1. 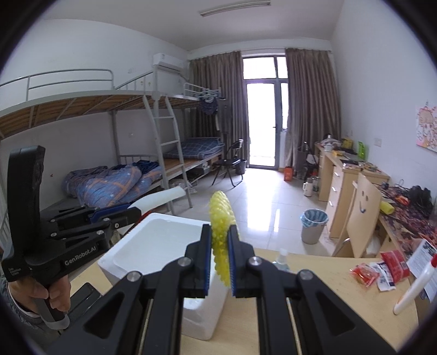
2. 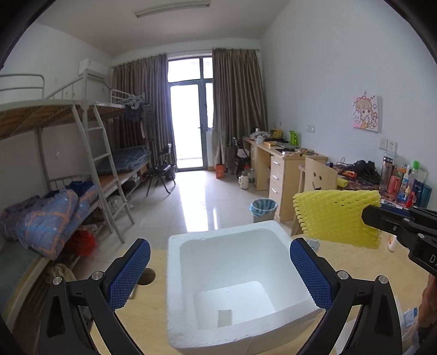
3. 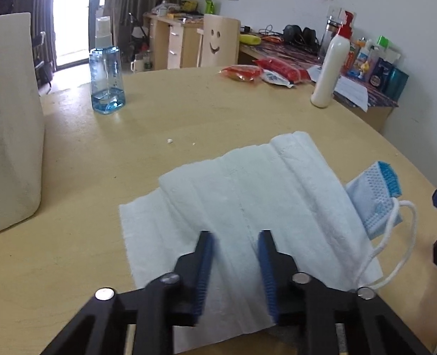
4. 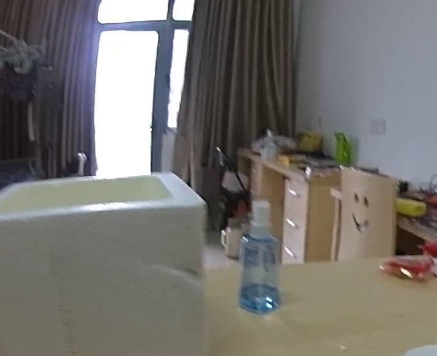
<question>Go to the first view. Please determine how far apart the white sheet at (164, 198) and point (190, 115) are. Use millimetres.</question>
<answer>4029 mm</answer>
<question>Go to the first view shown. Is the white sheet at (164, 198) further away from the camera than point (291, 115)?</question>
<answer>Nope</answer>
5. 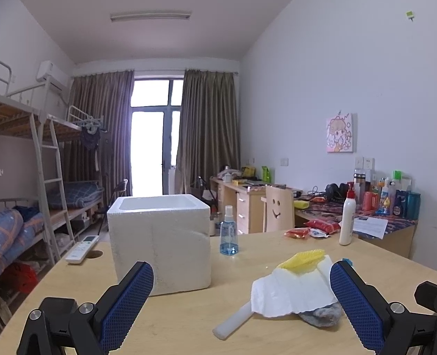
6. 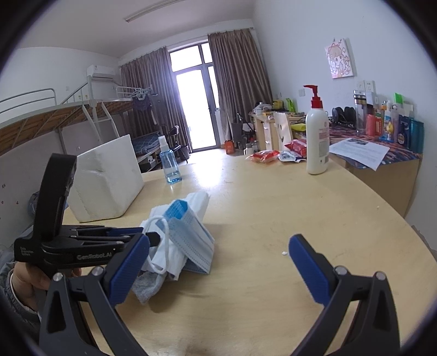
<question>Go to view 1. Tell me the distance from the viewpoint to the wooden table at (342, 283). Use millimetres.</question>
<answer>271 mm</answer>
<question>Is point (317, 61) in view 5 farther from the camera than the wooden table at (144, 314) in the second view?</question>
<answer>Yep</answer>
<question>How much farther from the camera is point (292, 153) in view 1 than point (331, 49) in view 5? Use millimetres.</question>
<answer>1690 mm</answer>
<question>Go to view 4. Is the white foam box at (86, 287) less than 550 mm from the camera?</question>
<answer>Yep</answer>
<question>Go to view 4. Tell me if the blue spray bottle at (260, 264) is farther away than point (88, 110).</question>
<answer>Nope</answer>
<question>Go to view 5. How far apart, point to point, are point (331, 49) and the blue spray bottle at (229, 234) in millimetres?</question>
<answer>1803 mm</answer>
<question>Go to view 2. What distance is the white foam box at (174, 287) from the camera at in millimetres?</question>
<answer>158 mm</answer>
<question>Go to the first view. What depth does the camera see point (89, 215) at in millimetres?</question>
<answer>153 mm</answer>
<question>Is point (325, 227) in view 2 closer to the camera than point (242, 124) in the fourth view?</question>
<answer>Yep</answer>
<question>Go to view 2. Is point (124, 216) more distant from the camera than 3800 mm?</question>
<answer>Nope</answer>
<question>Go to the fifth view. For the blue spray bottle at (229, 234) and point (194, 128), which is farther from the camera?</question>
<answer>Point (194, 128)</answer>
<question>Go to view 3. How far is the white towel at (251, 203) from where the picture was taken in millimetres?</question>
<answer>128 mm</answer>
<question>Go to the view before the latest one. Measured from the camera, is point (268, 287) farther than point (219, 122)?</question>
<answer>Nope</answer>
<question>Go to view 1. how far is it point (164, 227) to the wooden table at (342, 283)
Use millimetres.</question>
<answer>442 mm</answer>
